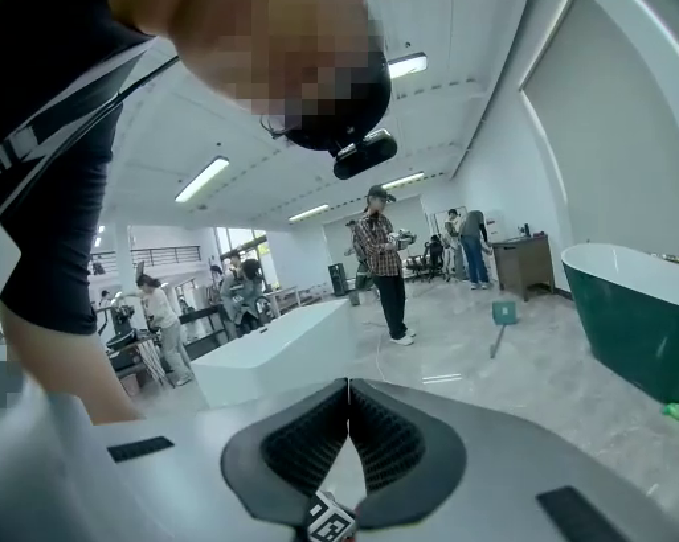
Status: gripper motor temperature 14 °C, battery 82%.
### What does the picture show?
A wide-angle view past a gripper's dark jaws shows a bright room with several people, desks, a dustpan and a bathtub.

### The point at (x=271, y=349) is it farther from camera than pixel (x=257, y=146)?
no

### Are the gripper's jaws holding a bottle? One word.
No

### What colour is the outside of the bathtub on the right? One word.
Green

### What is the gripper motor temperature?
The gripper motor temperature is 14 °C.

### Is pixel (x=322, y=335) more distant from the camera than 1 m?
yes

